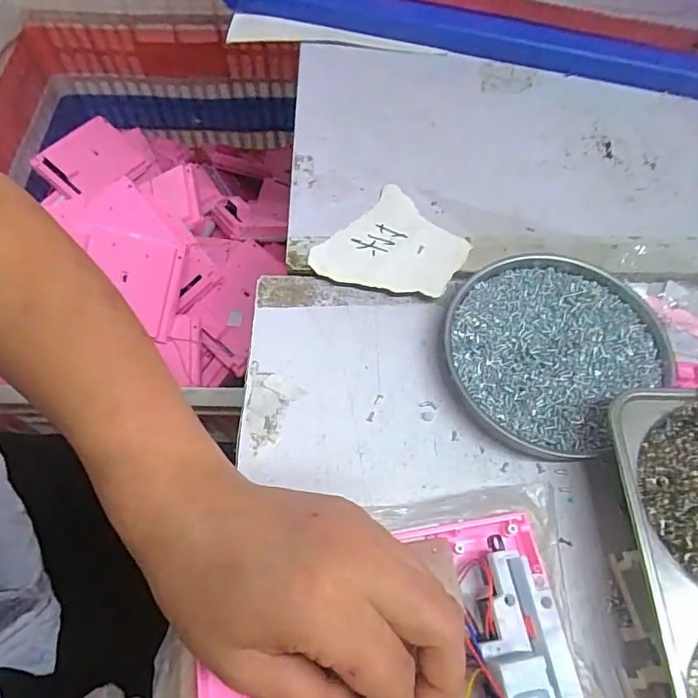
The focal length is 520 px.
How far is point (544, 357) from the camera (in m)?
0.32
